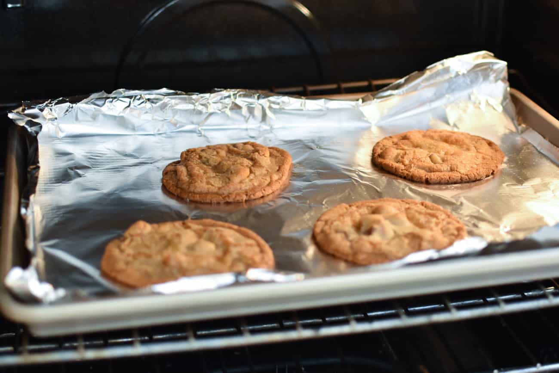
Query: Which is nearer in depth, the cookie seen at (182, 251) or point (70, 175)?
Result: The cookie seen at (182, 251).
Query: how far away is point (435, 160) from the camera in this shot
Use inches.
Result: 25.8 in.
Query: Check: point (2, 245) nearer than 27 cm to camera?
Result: No.
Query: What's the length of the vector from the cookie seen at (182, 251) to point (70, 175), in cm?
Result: 13.8 cm.
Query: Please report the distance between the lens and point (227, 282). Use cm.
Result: 50.6 cm.
